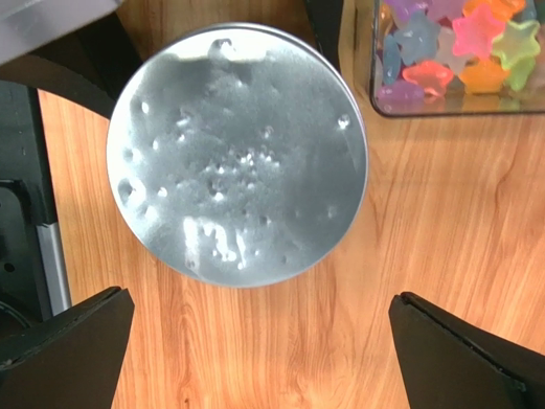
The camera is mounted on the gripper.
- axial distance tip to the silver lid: 1.2 inches.
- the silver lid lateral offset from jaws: Left by 0.3 inches.
